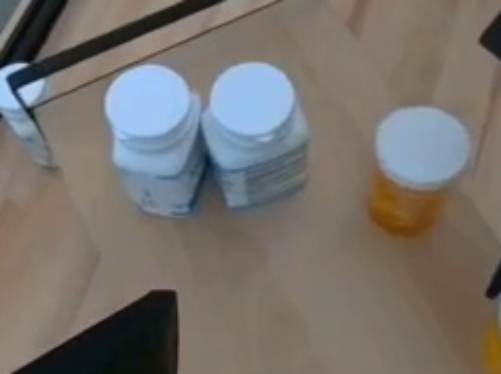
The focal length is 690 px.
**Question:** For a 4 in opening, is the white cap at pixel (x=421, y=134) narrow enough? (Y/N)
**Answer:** Y

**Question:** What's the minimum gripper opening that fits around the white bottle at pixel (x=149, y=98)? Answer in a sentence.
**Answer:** I'd say 1.6 in.

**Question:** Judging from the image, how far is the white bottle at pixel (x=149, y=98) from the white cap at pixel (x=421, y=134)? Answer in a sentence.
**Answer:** They're about 5.0 in apart.

